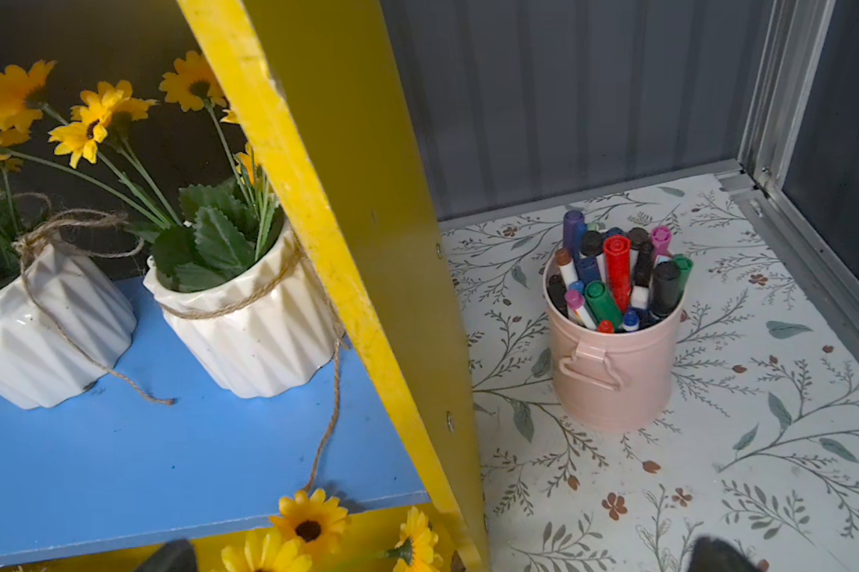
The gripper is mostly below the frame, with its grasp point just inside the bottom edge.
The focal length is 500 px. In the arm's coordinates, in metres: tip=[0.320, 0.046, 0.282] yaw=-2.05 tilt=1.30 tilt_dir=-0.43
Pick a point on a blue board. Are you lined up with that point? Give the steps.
Blue board: at (100, 473)
Where the gripper would land if lowered straight down: below the picture
Error right in the picture: about -0.238 m
Error up in the picture: about 0.112 m
Picture right, in the arm's axes = (cos(yaw), sin(yaw)) = (cos(-2.05), sin(-2.05)) = (-0.461, -0.887)
Picture up, in the arm's axes = (-sin(yaw), cos(yaw)) = (0.887, -0.461)
Move = error right * picture right + error up * picture up = -0.238 * (-0.461, -0.887) + 0.112 * (0.887, -0.461) = (0.209, 0.159) m
Target = tip + move = (0.320, 0.046) + (0.209, 0.159) = (0.529, 0.205) m
Length of the move = sqrt(0.209^2 + 0.159^2) = 0.263 m
Lined up (within 0.02 m)? 0.263 >= 0.02, so no
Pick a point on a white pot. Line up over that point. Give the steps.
White pot: at (1, 339)
Where the gripper would land if lowered straight down: below the picture
Error right in the picture: about -0.288 m
Error up in the picture: about 0.161 m
Picture right, in the arm's axes = (cos(yaw), sin(yaw)) = (cos(-2.05), sin(-2.05)) = (-0.461, -0.887)
Picture up, in the arm's axes = (-sin(yaw), cos(yaw)) = (0.887, -0.461)
Move = error right * picture right + error up * picture up = -0.288 * (-0.461, -0.887) + 0.161 * (0.887, -0.461) = (0.276, 0.181) m
Target = tip + move = (0.320, 0.046) + (0.276, 0.181) = (0.596, 0.227) m
Length of the move = sqrt(0.276^2 + 0.181^2) = 0.330 m
Lined up before moving (within 0.02 m)? 0.330 >= 0.02, so no
